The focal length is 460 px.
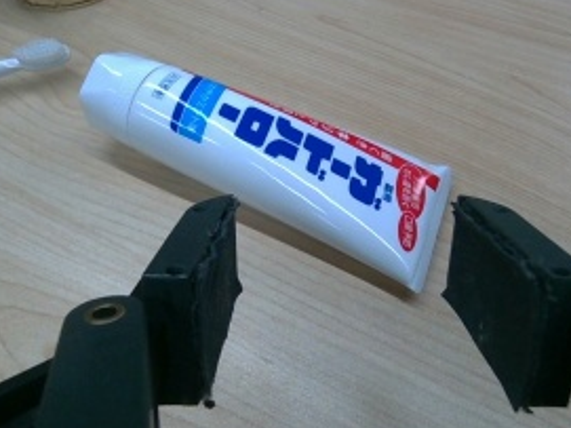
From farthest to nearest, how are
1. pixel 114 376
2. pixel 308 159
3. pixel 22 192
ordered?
pixel 22 192 → pixel 308 159 → pixel 114 376

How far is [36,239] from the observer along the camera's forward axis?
18.7cm

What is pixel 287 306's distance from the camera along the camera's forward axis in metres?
0.169

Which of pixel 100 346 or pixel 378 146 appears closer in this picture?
pixel 100 346

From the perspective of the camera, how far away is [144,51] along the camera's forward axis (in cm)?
25.5

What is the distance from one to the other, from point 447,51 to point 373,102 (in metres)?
0.062

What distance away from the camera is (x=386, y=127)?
8.61 inches

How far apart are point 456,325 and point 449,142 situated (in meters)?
0.090

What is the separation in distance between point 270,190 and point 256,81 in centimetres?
9.1

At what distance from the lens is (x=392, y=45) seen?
0.836ft

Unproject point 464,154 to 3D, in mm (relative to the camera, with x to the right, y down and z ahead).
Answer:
(83, -27, 208)

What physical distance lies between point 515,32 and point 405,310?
0.635 ft

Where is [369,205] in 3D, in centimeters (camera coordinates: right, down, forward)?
(3.1, -0.3, 16.9)

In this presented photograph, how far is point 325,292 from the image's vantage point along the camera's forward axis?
0.562 feet

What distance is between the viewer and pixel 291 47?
25.5 centimetres

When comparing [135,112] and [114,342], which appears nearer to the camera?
[114,342]

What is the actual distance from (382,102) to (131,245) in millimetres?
137

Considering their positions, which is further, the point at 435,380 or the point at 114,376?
the point at 435,380

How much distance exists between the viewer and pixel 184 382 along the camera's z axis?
0.250ft

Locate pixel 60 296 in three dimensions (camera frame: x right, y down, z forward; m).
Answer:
(-0.083, 0.030, 0.173)

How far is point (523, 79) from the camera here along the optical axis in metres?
0.237

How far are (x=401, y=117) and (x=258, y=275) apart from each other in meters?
0.108

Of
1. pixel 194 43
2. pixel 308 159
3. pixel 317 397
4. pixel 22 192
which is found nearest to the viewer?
pixel 317 397
